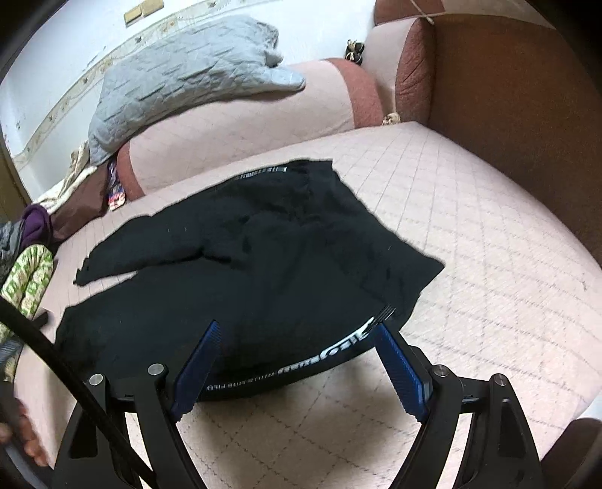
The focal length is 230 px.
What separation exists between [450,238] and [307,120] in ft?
1.538

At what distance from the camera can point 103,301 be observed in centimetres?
24.6

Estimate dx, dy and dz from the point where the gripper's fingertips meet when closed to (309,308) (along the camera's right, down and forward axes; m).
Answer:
(0.009, 0.005, 0.051)

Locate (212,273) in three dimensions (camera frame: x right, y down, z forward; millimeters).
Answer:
(-90, 19, 238)

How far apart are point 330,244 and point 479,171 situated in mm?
348

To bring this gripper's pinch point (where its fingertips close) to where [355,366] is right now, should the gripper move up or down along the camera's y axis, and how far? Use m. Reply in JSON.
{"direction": "down", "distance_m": 0.041}

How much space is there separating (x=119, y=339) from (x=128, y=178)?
21.97 inches

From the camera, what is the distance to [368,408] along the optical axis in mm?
122

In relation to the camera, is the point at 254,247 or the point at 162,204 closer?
the point at 254,247

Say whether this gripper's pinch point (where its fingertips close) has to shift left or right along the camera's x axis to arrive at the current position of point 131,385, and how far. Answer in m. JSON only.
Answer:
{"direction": "left", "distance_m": 0.062}

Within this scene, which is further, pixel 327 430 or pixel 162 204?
pixel 162 204

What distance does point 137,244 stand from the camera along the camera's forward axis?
0.311 meters

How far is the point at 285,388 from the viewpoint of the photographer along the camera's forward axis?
14.5 centimetres

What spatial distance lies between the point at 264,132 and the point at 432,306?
542mm

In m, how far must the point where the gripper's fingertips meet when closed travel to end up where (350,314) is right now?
0.056

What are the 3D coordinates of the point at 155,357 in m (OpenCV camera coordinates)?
(-0.132, 0.096, 0.173)

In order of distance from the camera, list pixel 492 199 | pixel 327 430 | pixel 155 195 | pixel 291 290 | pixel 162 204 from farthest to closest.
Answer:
pixel 155 195 > pixel 162 204 > pixel 492 199 > pixel 291 290 > pixel 327 430

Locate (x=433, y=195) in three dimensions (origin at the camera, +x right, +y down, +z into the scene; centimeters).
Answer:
(18.6, -8.3, 26.9)

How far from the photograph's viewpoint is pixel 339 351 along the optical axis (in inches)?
5.91

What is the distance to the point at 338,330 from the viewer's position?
163 mm

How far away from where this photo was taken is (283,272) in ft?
0.655

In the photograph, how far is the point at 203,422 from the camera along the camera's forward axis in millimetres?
132

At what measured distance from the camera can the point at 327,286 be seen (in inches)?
7.46

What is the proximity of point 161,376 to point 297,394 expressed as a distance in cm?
10.6

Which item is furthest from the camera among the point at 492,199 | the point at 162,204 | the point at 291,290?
the point at 162,204

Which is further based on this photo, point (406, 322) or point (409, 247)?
point (409, 247)

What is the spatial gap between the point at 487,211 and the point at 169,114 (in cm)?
74.2
